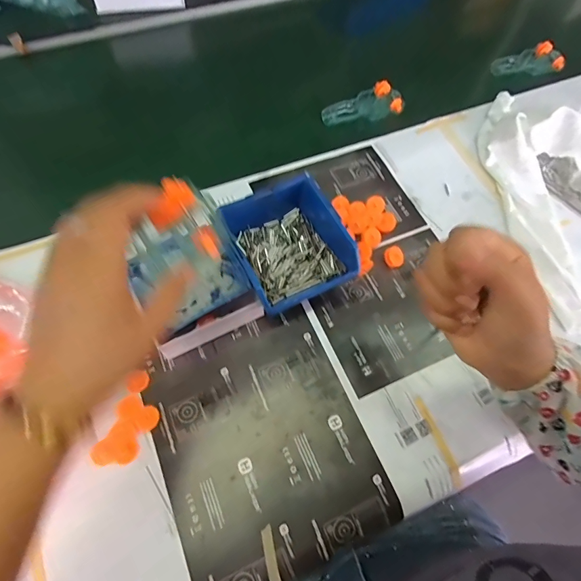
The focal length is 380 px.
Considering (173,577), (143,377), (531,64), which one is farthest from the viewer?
(531,64)

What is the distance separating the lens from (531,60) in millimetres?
633

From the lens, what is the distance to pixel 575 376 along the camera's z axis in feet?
0.86

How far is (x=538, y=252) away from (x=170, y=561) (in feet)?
1.57

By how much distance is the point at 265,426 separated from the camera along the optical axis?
1.164ft

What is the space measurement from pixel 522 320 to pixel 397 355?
0.16 meters

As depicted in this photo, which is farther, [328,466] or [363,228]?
[363,228]

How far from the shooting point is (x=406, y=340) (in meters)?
0.40

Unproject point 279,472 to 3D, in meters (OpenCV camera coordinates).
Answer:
(-0.010, 0.164, 0.337)

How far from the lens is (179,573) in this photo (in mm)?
301

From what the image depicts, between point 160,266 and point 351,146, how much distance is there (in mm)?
350

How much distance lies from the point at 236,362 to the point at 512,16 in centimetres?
116.3

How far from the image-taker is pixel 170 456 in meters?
0.34

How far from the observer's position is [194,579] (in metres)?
0.30

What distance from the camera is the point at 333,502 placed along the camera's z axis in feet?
1.08

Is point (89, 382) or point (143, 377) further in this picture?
point (143, 377)

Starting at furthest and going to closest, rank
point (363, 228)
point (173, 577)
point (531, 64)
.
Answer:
point (531, 64) > point (363, 228) > point (173, 577)

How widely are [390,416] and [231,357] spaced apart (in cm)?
16.6

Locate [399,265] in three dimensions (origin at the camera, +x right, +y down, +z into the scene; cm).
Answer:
(12.4, -2.8, 42.9)

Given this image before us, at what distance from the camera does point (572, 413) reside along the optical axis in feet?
0.88

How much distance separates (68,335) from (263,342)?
0.21m

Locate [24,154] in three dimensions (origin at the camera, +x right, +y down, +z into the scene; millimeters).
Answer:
(-541, -276, 763)

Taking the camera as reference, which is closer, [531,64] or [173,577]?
[173,577]
